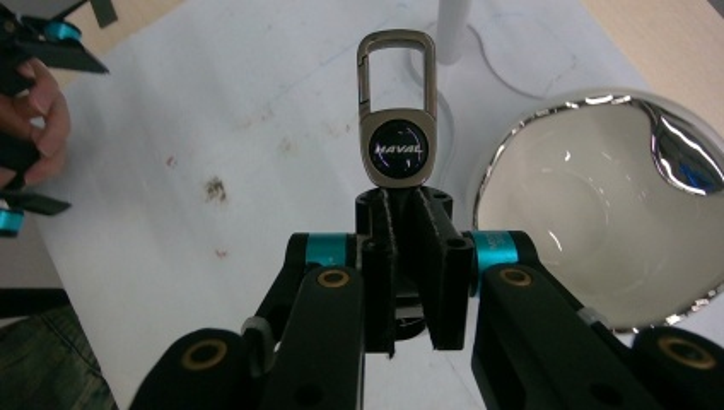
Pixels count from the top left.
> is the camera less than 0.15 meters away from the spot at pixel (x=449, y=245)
Yep.
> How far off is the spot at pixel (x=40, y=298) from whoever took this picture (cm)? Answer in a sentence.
The spot at pixel (x=40, y=298) lies at roughly 49.5 centimeters from the camera.
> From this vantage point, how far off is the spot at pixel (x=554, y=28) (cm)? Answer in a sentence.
Measured from the camera, the spot at pixel (x=554, y=28) is 29.5 centimeters away.
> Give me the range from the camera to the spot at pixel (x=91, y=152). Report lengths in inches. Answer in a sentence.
From where the picture was taken, the spot at pixel (x=91, y=152) is about 13.5 inches away.
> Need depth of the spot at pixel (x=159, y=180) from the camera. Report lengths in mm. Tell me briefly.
The depth of the spot at pixel (x=159, y=180) is 330 millimeters.
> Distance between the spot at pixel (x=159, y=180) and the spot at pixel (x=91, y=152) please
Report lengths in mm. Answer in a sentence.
In the real scene, the spot at pixel (x=159, y=180) and the spot at pixel (x=91, y=152) are separated by 78 millimeters, point to point.
